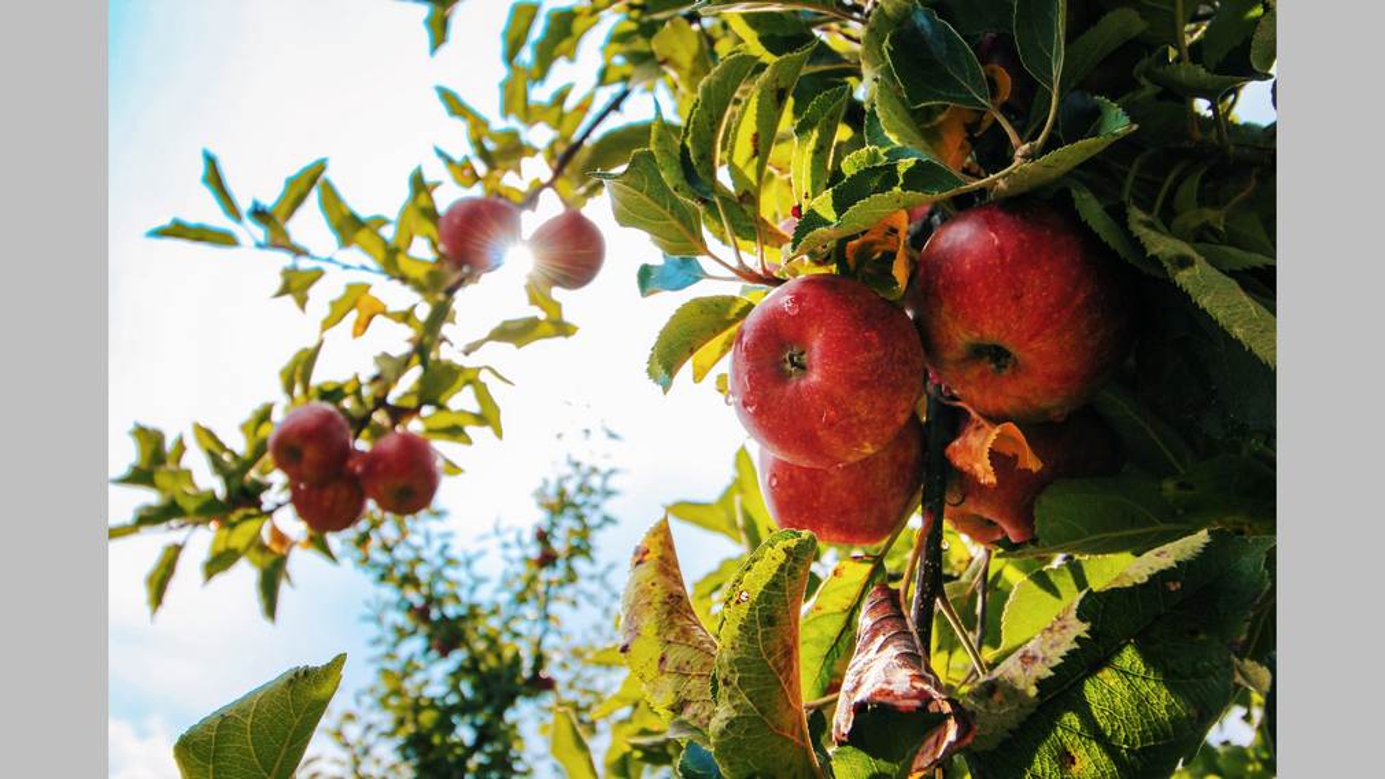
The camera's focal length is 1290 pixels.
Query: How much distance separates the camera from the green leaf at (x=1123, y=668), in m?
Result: 0.358 m.
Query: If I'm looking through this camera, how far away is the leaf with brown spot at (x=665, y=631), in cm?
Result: The depth is 41.4 cm.
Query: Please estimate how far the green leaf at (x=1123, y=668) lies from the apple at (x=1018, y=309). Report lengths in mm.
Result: Close to 129 mm.
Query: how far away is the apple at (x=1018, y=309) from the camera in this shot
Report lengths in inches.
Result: It's roughly 17.1 in from the lens.
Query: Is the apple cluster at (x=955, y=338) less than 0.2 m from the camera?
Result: No
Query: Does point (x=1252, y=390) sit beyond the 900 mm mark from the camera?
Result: No
